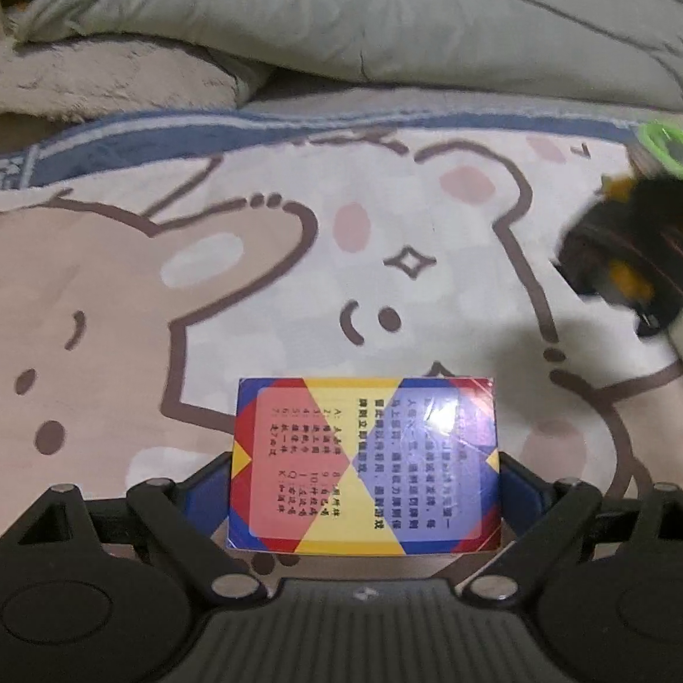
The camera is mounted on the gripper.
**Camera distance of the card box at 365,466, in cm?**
12.9

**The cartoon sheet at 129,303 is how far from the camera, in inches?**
11.2

